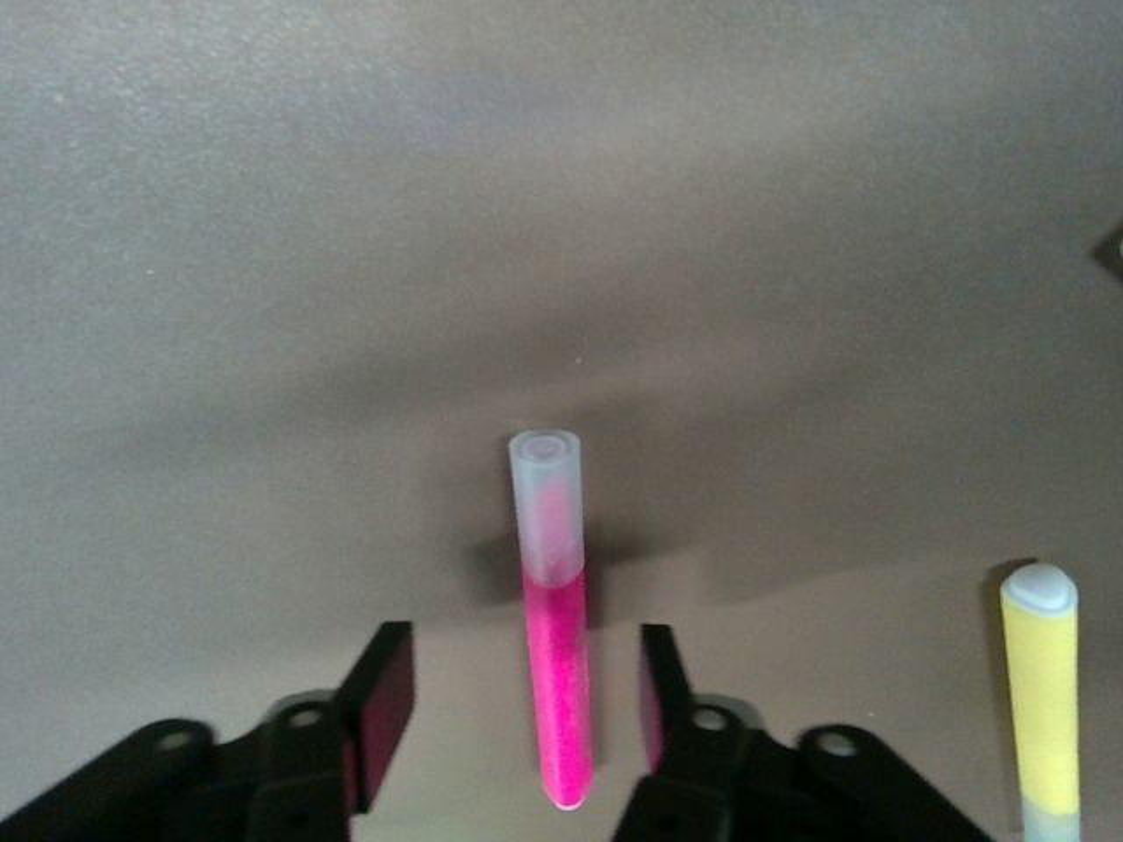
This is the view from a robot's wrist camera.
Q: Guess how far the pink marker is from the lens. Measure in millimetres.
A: 182 mm
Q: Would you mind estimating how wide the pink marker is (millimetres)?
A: 16 mm
